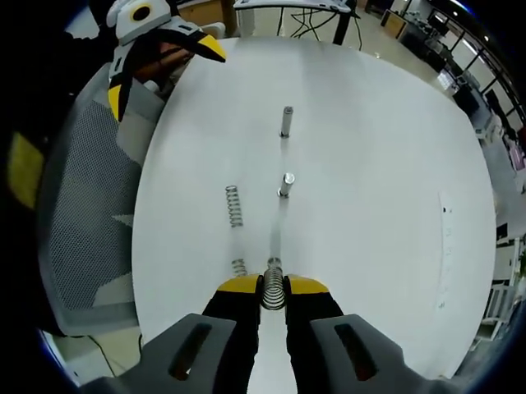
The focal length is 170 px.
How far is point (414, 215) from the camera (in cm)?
22.1
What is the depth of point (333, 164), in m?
0.237
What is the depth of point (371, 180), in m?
0.233
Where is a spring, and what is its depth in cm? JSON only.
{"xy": [233, 196], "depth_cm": 22.1}
